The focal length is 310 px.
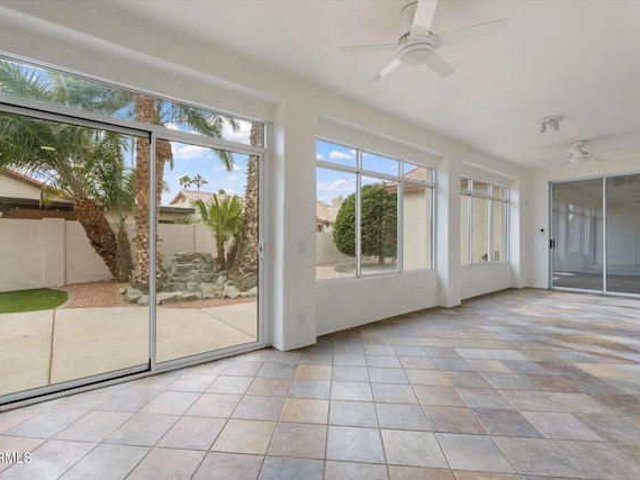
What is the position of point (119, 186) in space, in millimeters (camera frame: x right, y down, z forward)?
(-1728, -466, 2617)

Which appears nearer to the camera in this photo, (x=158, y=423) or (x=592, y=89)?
(x=158, y=423)

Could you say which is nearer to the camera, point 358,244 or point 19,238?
point 19,238

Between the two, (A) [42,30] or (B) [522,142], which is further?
(B) [522,142]

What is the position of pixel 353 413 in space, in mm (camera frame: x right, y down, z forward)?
(234, 1220, 2202)

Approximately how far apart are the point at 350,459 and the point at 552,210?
8.14 metres

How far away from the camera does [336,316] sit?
13.2 feet

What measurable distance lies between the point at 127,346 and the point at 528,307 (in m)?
6.07

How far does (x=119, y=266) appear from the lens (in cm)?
263

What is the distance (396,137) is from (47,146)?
154 inches

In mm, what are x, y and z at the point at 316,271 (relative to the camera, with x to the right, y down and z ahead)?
(-47, 379, 3763)

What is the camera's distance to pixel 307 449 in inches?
71.8

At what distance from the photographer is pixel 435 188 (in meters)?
5.44

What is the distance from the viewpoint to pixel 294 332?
3.39 meters

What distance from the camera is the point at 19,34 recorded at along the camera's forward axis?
2.08 meters

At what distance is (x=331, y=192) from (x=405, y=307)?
225 cm

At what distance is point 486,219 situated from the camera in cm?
694

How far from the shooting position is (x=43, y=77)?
2.24 metres

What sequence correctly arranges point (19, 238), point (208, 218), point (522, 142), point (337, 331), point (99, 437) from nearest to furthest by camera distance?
point (99, 437)
point (19, 238)
point (208, 218)
point (337, 331)
point (522, 142)

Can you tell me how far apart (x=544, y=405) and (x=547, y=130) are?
14.1ft

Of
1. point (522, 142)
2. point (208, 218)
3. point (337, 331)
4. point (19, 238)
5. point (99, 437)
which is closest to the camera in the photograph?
point (99, 437)

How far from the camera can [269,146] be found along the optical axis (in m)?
3.40

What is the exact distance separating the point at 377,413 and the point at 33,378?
2.59 meters
